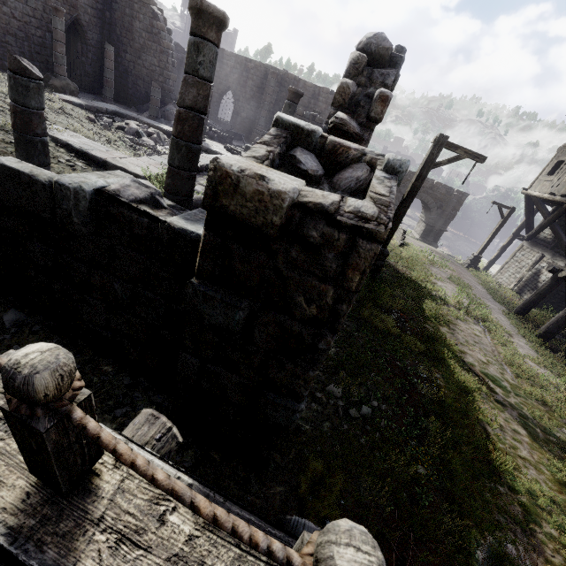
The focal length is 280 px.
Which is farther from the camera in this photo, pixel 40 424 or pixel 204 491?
pixel 204 491

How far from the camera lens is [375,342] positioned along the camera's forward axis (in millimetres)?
6344

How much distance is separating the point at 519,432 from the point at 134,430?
271 inches

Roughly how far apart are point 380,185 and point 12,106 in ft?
24.1

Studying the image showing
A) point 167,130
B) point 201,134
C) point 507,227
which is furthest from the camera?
point 507,227

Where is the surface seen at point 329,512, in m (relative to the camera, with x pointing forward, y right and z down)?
(3.28, 0.54, 2.66)

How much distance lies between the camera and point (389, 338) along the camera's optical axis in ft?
22.6

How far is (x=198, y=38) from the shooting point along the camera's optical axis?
4.46 meters

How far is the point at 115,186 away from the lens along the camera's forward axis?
2.87m

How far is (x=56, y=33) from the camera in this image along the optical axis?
1472 centimetres

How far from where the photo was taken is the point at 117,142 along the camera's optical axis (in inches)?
448

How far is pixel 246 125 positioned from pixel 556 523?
33.0 metres

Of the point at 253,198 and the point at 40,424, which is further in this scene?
the point at 253,198

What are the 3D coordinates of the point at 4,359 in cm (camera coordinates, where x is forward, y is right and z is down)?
(106, -104, 29)

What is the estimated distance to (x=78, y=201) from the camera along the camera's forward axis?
8.82ft

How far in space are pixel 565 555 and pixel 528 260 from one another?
65.1 feet

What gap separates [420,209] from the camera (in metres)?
72.7

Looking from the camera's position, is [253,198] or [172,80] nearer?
[253,198]

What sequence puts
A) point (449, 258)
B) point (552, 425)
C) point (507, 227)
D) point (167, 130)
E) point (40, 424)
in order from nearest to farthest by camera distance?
point (40, 424) → point (552, 425) → point (167, 130) → point (449, 258) → point (507, 227)

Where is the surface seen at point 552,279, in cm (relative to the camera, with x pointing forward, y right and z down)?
(1190, 1132, -17)

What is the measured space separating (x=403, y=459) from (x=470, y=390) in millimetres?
2887

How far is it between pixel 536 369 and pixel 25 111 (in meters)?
13.9

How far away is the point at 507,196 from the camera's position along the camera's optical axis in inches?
2296
